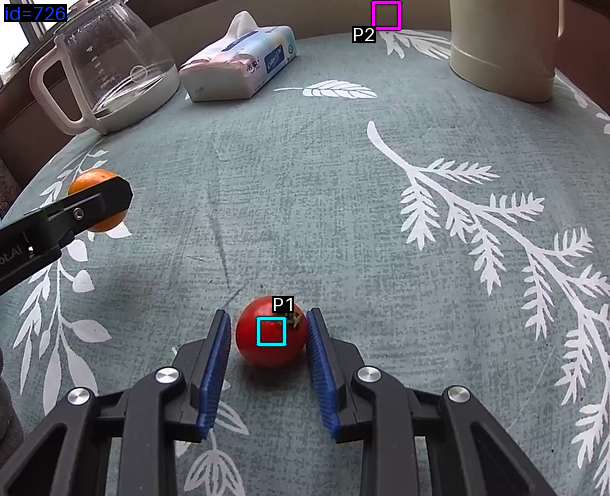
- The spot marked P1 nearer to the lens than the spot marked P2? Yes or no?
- yes
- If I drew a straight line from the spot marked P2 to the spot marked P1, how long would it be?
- 52.1 cm
